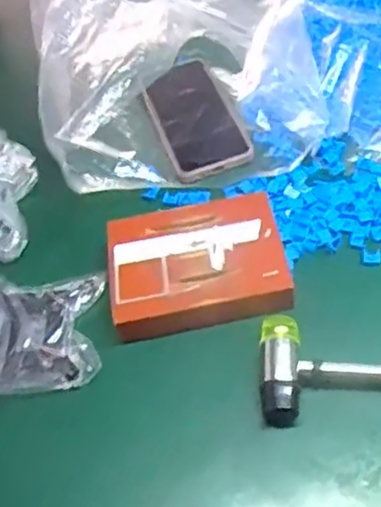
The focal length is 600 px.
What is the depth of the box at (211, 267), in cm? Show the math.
Edge pixels: (108, 285), (284, 250)
Physical size ≈ 14.6 cm
Size in the image = sqrt((284 - 108)^2 + (285 - 250)^2) = 179 px
Depth = focal length * physical size / size in the image = 600 * 14.6 / 179 = 48.9 cm
